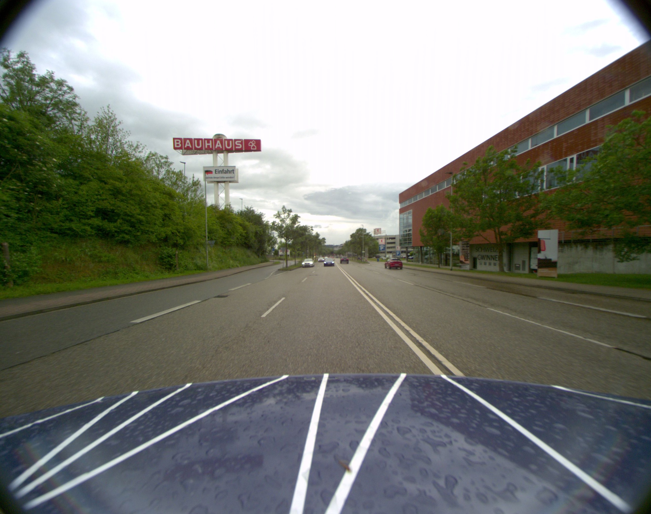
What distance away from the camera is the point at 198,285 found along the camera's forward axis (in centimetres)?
1403

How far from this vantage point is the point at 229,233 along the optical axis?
34809 millimetres

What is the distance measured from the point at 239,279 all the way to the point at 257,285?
13.8ft

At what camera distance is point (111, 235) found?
14.5 meters

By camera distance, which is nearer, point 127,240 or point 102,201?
point 102,201

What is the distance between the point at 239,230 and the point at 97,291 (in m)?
29.3

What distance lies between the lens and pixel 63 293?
9.89 m

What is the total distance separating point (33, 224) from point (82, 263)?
250cm

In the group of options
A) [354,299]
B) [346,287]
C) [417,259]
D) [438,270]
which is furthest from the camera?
[417,259]

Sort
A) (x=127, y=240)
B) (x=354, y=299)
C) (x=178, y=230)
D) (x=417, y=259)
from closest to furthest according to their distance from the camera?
(x=354, y=299), (x=127, y=240), (x=178, y=230), (x=417, y=259)

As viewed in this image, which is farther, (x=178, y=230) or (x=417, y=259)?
(x=417, y=259)

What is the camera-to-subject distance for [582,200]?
11482 millimetres

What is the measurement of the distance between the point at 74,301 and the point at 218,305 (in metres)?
5.37

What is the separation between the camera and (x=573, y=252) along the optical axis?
1912cm

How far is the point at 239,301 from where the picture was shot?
9319 mm

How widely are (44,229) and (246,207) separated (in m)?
39.2

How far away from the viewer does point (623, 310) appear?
705 centimetres

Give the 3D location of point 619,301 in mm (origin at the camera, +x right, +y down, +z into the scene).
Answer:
(10731, 1542, 8376)

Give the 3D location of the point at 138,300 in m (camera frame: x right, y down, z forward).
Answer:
(-7.66, 1.68, 9.29)

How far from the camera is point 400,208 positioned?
5900 cm

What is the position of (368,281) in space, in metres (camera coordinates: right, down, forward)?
(2.74, 1.42, 14.98)

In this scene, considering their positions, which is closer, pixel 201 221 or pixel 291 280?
pixel 291 280

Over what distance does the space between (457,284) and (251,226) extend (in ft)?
120
